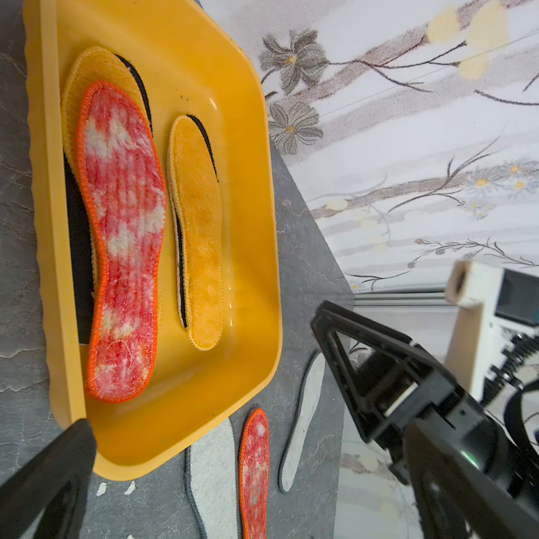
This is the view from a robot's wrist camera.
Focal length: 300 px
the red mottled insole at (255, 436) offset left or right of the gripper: right: 0.4 centimetres
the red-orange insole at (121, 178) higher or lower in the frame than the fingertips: higher
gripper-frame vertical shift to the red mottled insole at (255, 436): down: 30.2 centimetres
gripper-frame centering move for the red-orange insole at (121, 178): left: 10.4 centimetres / up: 3.9 centimetres
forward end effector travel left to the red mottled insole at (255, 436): 21.3 centimetres
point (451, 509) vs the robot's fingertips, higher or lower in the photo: lower
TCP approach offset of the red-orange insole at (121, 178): 17.9 centimetres
